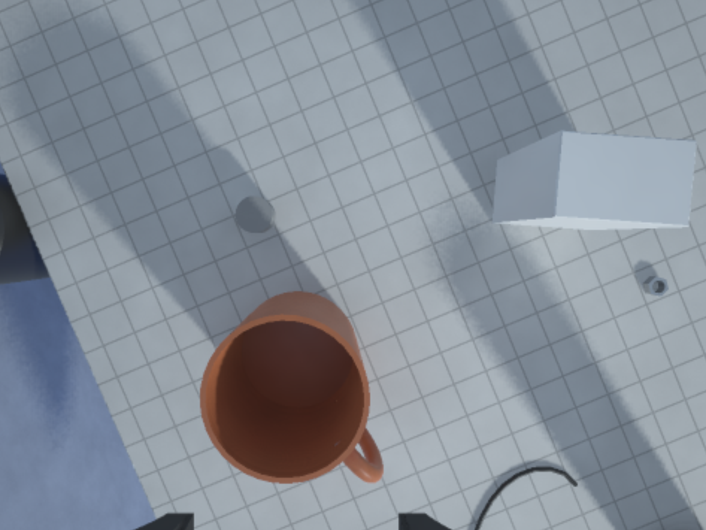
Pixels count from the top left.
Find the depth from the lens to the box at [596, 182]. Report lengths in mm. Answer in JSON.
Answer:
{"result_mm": 252}
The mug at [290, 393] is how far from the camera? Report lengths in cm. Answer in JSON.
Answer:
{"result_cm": 34.0}
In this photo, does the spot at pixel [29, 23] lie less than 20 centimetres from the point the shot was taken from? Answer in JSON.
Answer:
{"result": false}
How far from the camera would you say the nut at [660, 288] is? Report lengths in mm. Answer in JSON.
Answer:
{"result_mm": 351}
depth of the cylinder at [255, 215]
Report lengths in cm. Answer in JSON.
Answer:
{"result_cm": 31.5}
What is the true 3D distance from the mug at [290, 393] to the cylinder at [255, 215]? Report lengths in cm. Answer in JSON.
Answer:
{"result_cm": 13.0}
